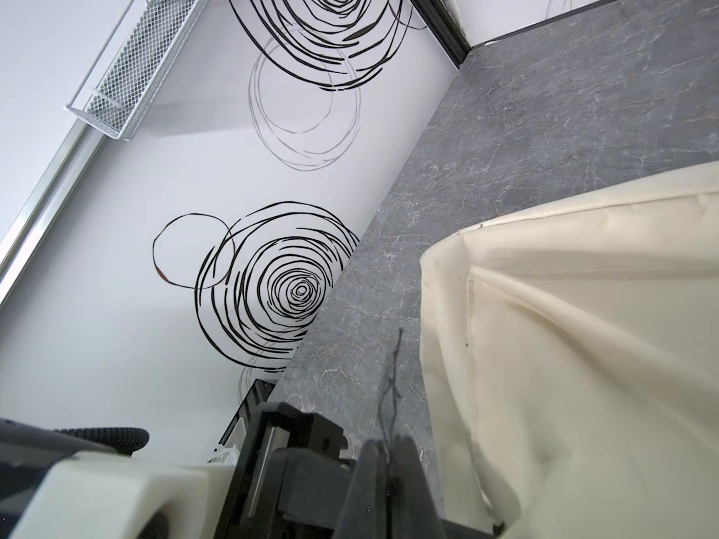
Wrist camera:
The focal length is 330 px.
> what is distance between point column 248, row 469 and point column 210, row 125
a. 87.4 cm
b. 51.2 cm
b. 51.2 cm
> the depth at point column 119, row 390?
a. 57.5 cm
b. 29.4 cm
a. 57.5 cm
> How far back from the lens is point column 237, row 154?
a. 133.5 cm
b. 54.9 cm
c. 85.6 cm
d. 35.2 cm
b. 54.9 cm
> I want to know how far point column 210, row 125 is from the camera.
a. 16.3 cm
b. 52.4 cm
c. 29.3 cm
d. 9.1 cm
b. 52.4 cm
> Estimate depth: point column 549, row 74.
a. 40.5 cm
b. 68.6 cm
a. 40.5 cm
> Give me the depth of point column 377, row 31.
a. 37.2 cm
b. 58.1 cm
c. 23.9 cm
b. 58.1 cm
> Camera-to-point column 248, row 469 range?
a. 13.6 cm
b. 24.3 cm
a. 13.6 cm
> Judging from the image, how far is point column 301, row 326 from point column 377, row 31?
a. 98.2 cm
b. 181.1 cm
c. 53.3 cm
c. 53.3 cm
